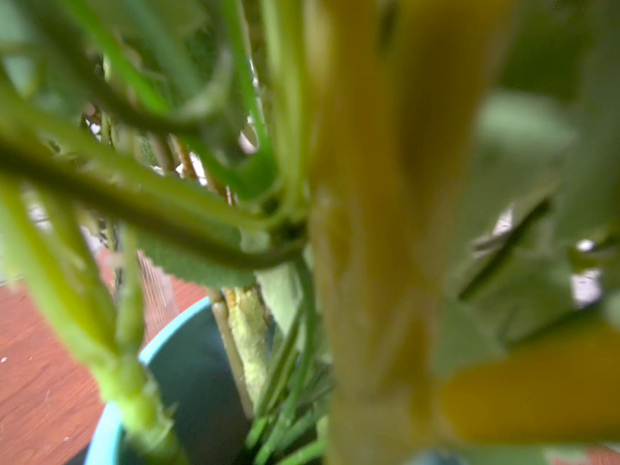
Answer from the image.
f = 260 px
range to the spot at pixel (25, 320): 36.3 cm
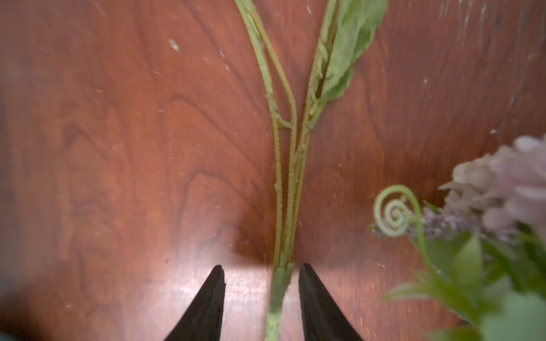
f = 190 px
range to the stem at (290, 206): 10.6 cm
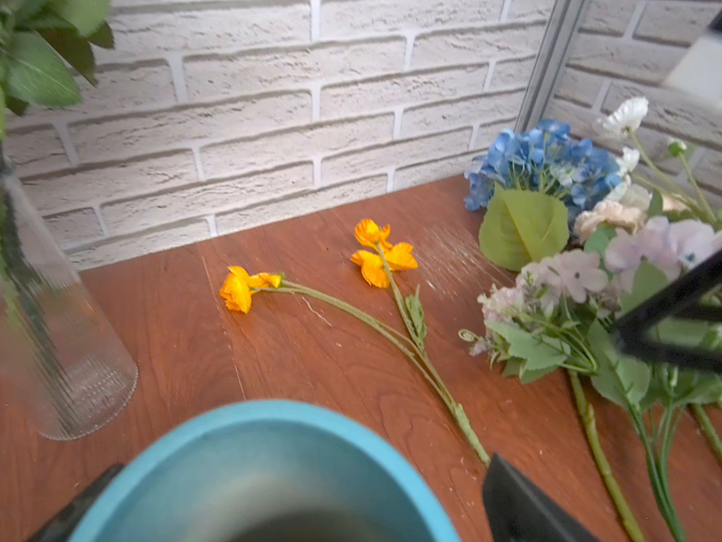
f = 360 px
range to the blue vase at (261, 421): 7.8 cm
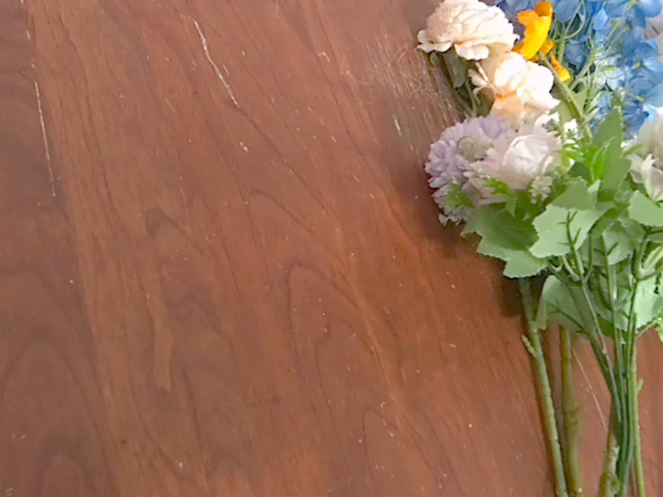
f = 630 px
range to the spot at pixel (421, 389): 33.5 cm
